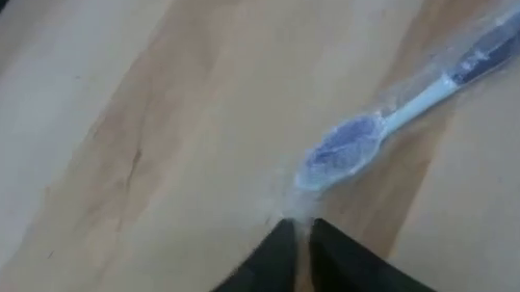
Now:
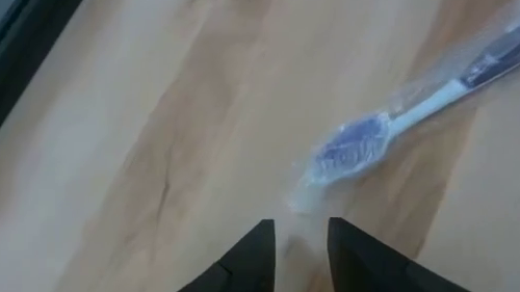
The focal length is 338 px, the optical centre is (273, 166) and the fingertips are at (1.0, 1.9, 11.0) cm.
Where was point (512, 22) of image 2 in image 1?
[502, 14]
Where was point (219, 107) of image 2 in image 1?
[198, 75]
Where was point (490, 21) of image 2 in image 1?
[477, 14]
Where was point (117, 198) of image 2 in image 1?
[82, 164]
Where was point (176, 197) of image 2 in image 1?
[148, 166]
